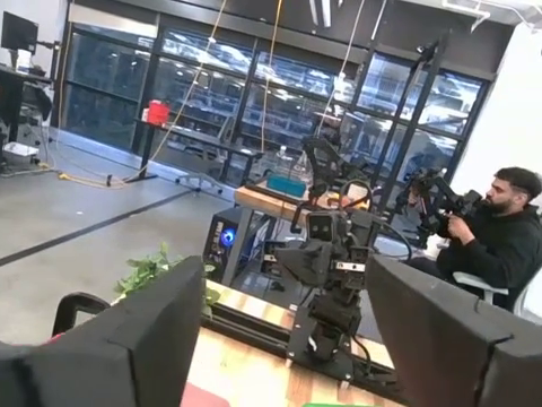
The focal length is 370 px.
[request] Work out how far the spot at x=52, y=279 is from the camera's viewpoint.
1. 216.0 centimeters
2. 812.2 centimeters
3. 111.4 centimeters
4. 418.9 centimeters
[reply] 1.
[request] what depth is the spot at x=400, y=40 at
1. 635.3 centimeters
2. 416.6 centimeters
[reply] 2.
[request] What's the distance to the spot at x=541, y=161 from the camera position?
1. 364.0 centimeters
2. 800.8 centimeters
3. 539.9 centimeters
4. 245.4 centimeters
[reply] 1.
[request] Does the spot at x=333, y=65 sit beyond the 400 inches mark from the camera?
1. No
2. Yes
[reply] 1.
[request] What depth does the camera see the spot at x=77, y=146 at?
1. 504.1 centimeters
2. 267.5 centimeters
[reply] 1.
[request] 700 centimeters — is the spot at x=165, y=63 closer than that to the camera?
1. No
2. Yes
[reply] 2.
